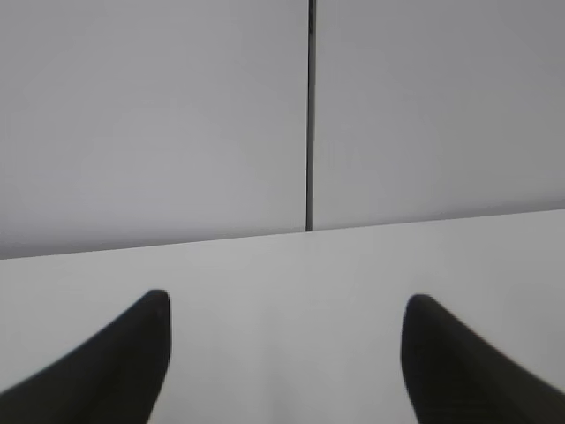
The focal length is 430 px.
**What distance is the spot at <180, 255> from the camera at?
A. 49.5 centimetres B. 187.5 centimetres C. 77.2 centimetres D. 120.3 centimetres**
A. 49.5 centimetres

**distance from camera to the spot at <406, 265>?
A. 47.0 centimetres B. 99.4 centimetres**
A. 47.0 centimetres

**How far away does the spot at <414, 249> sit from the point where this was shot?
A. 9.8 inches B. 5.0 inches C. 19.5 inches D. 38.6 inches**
C. 19.5 inches

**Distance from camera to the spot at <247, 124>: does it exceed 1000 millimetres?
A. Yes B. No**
B. No

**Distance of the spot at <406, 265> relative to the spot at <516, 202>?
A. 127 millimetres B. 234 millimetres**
B. 234 millimetres

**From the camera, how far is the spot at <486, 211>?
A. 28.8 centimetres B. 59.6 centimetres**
B. 59.6 centimetres

